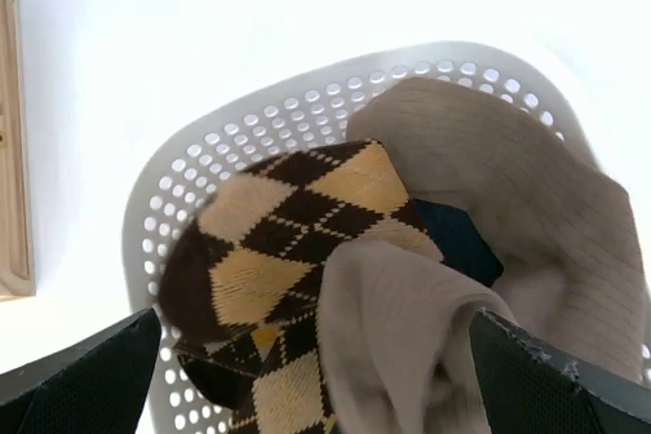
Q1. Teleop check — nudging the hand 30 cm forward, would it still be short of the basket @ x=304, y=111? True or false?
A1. False

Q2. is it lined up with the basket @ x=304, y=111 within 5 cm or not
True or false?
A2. True

